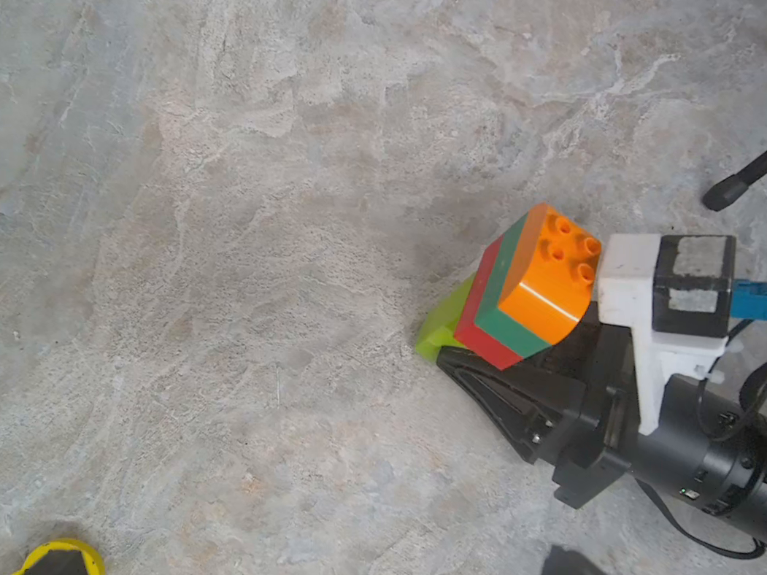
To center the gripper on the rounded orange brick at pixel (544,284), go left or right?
right
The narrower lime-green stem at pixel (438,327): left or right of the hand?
right
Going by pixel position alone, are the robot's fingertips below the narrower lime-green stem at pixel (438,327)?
yes
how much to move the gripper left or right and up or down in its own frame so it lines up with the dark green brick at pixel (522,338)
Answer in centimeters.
right: 9.5, down: 3.3
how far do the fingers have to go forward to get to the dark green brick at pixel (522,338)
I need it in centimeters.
13.0
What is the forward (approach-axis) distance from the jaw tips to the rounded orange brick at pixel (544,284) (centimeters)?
12.7
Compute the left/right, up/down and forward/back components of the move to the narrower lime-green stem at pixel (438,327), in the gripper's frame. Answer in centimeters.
right: 7.2, down: 6.1, forward: 18.7
